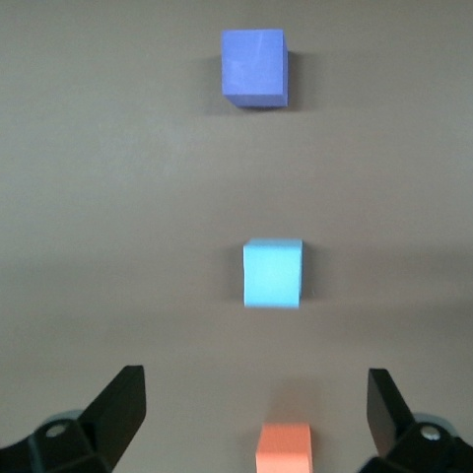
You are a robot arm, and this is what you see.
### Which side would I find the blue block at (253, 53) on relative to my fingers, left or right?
left

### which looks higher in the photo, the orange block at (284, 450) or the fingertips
the fingertips

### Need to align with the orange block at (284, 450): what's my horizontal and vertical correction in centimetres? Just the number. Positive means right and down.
[1.2, 22.1]

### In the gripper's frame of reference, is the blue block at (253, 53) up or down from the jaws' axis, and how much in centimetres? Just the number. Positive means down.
-21.3

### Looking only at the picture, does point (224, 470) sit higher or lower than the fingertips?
lower

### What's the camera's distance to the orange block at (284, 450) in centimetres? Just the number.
44.4

